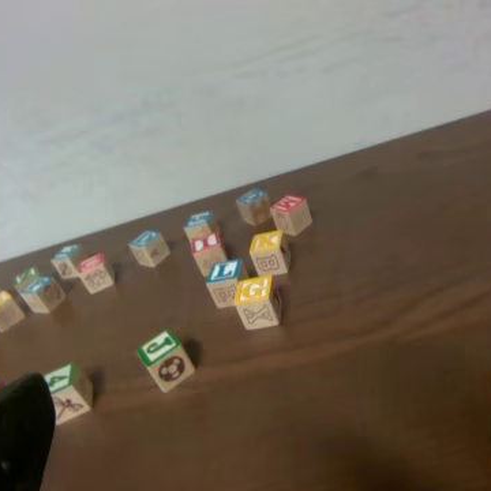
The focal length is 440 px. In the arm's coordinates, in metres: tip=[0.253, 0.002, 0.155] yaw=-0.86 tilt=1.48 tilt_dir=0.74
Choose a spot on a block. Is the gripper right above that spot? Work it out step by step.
Block: at (164, 356)
Going straight down, the gripper lands: below the picture
Gap right in the picture ≈ -0.119 m
Gap up in the picture ≈ 0.178 m
Picture right, in the arm's axes = (cos(yaw), sin(yaw)) = (cos(-0.86), sin(-0.86)) = (0.652, -0.758)
Picture up, in the arm's axes = (-sin(yaw), cos(yaw)) = (0.758, 0.652)
Move = gap right × picture right + gap up × picture up = -0.119 × (0.652, -0.758) + 0.178 × (0.758, 0.652) = (0.057, 0.206) m
Goal = tip + move = (0.253, 0.002) + (0.057, 0.206) = (0.310, 0.208) m
Length of the move = √(0.057² + 0.206²) = 0.214 m
Lined up (within 0.02 m)? 0.214 ≥ 0.02, so no
